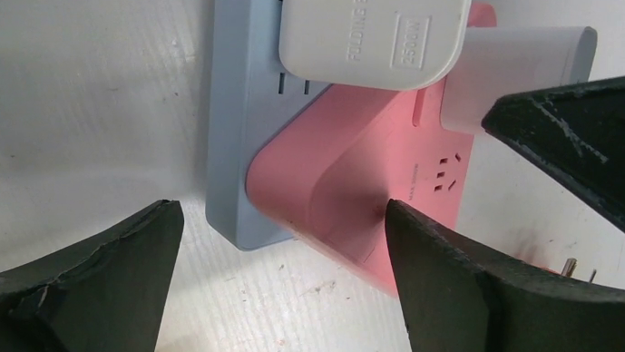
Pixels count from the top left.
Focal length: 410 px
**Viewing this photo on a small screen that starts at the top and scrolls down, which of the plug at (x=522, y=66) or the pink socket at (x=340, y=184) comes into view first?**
the plug

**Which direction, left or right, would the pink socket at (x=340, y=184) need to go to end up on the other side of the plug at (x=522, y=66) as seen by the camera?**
right

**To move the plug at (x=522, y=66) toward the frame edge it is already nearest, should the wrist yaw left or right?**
left

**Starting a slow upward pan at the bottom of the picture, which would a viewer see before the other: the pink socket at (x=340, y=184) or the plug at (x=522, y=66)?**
the pink socket

